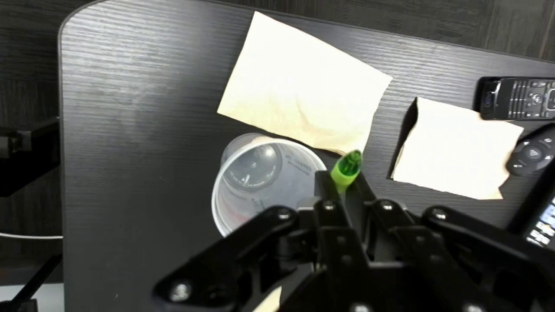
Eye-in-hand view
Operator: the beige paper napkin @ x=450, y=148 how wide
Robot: About 104mm
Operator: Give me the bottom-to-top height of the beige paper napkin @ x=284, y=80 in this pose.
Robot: About 16mm
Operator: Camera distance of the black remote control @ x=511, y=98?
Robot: About 366mm
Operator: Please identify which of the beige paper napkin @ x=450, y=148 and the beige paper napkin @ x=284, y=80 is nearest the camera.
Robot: The beige paper napkin @ x=284, y=80
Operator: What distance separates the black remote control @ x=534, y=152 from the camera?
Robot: About 401mm
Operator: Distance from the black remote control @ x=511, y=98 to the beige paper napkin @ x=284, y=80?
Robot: About 265mm
